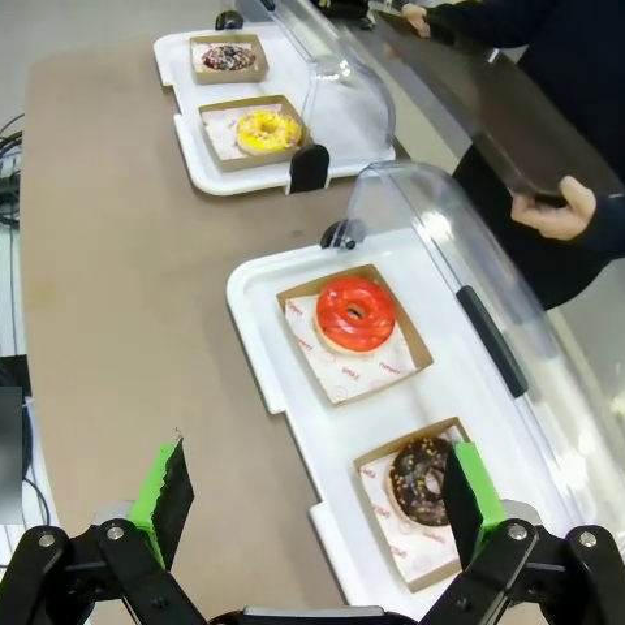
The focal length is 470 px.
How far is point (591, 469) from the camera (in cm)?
31.6
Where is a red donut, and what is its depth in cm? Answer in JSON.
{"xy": [356, 311], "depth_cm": 53.6}
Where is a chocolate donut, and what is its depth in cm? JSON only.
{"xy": [417, 469], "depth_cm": 43.7}
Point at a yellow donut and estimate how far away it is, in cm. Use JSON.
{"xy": [263, 130], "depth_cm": 64.8}
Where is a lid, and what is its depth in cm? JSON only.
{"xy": [402, 198], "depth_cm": 41.1}
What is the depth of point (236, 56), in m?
0.73
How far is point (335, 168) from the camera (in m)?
0.63
